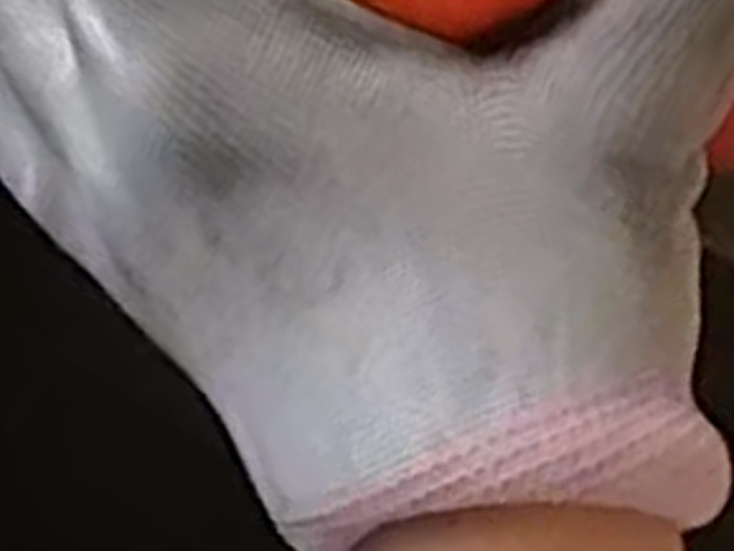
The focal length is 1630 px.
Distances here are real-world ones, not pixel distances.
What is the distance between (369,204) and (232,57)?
25 millimetres

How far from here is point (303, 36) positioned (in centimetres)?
19.9

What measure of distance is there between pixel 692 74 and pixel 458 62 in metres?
0.03

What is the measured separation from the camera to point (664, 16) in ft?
0.66

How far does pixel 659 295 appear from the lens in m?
0.21

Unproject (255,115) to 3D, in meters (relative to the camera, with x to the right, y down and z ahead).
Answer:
(-0.014, -0.019, 0.198)

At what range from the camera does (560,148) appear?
0.20 meters

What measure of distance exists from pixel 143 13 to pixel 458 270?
1.97 inches

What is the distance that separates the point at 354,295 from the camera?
202 mm

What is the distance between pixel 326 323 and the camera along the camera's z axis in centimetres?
20.3

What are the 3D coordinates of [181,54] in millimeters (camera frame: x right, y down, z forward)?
(-23, -27, 198)

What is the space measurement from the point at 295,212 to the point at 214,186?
0.035 feet

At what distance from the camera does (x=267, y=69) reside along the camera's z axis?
0.650 ft

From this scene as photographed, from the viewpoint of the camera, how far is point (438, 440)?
0.20m

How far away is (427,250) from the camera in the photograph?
0.20 m

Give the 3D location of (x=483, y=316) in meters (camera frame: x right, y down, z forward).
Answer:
(0.014, 0.005, 0.202)

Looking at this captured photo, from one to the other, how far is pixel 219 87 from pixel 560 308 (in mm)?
50

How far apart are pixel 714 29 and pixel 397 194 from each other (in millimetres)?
44
